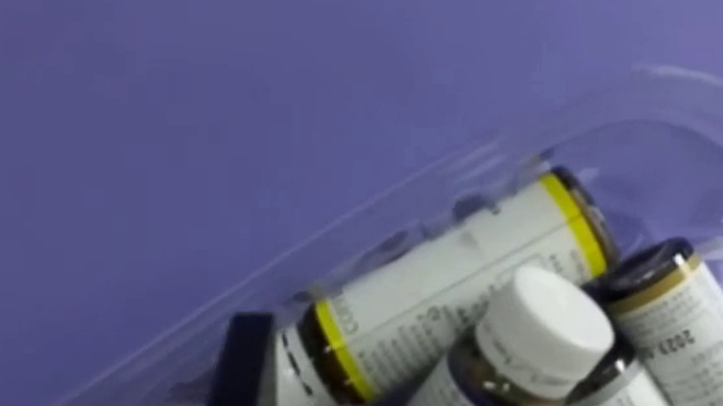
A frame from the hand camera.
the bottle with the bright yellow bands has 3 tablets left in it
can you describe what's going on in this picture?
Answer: a clear plastic container sits on a plain bluish-purple surface. inside it are several small dark bottles with pale labels, some with yellow or gold bands, bunched toward the lower right. the picture is a bit blurry.
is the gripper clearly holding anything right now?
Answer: no, nothing is clearly being held, though there's a blurry dark shape at the bottom edge that could be part of the gripper.
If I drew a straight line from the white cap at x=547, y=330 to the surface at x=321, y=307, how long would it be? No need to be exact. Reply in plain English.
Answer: The straight-line distance between the white cap at x=547, y=330 and the surface at x=321, y=307 is 2 inches.
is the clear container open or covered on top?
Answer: looks open
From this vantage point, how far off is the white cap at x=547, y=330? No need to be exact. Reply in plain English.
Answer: Relative to the camera, the white cap at x=547, y=330 sits at a depth of 7 inches.
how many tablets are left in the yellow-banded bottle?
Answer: there are 3 tablets left in it.
